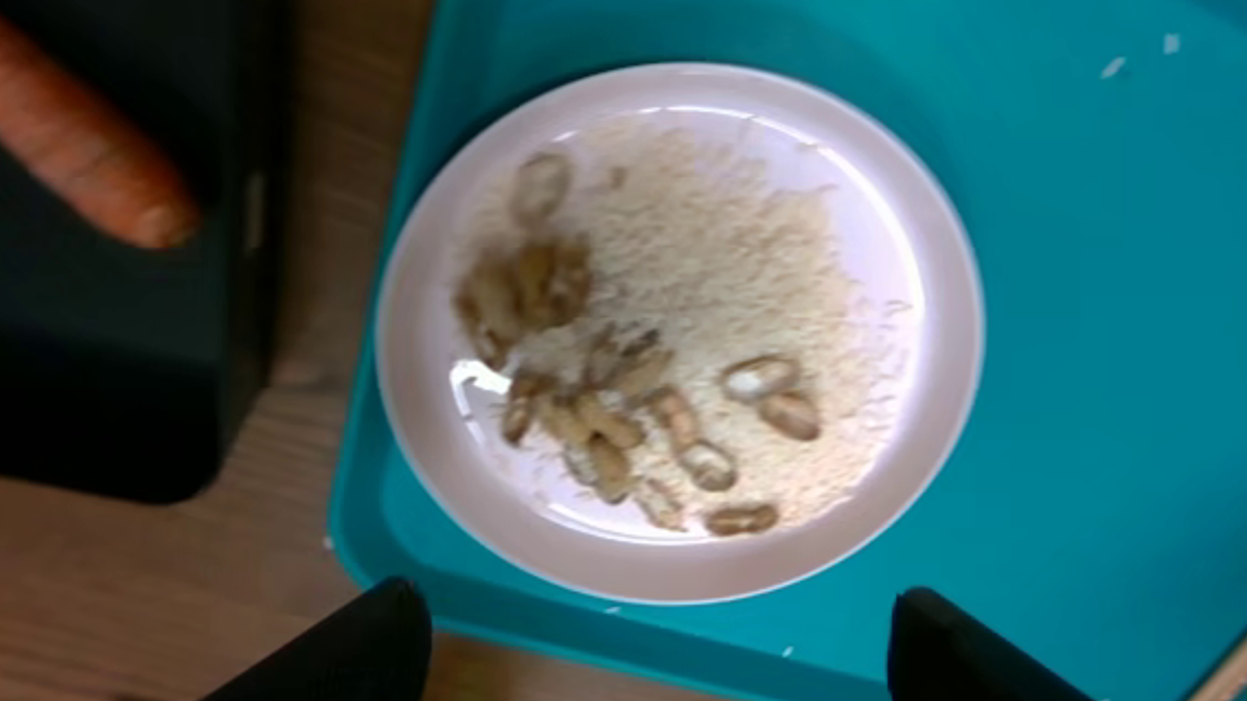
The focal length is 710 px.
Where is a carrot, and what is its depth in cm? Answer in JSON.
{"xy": [86, 154], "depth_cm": 18.6}
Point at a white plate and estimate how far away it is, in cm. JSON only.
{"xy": [584, 544], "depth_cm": 26.9}
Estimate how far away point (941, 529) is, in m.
0.281
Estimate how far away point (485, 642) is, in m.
0.304
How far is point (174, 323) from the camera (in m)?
0.229
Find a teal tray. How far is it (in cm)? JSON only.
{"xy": [1145, 493], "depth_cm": 27.5}
